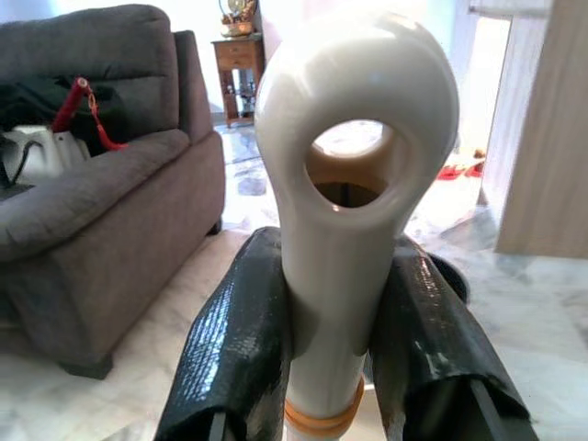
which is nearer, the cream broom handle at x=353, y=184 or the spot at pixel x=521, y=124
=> cream broom handle at x=353, y=184
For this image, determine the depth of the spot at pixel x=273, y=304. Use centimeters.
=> 6.4
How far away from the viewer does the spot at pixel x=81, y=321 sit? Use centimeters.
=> 86.9
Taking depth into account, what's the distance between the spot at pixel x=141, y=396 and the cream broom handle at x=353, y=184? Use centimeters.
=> 105.5
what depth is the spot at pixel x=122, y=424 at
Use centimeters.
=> 87.4
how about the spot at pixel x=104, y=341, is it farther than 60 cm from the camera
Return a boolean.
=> true
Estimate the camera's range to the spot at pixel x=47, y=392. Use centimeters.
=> 96.8
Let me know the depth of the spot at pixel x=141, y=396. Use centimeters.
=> 93.5
